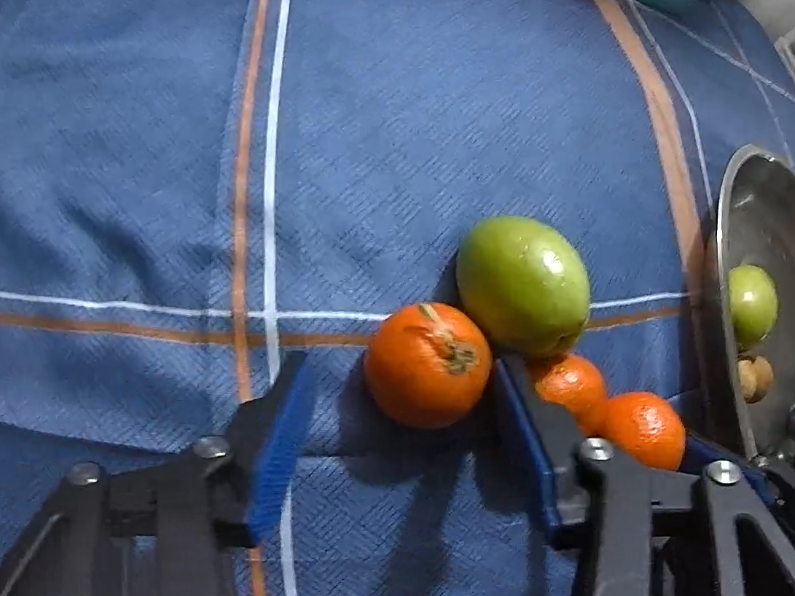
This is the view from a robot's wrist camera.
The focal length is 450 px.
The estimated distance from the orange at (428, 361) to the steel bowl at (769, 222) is 281 mm.
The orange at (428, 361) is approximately 33 mm in width.
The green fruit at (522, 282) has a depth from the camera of 120 mm.
